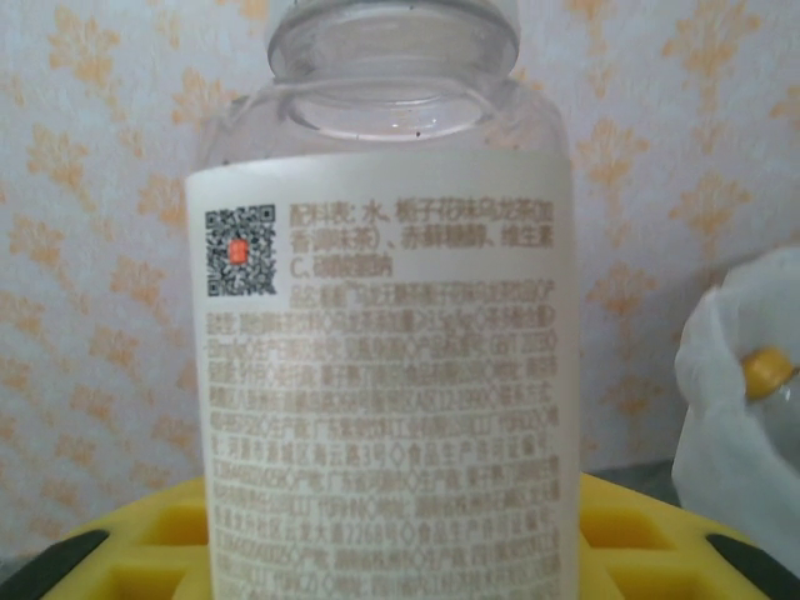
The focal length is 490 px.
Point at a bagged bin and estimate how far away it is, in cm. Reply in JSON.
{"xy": [731, 478], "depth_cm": 20.8}
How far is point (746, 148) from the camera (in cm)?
36.0
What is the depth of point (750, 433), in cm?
21.3
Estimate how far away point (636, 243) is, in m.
0.405
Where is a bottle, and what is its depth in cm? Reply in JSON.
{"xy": [379, 200], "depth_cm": 5.1}
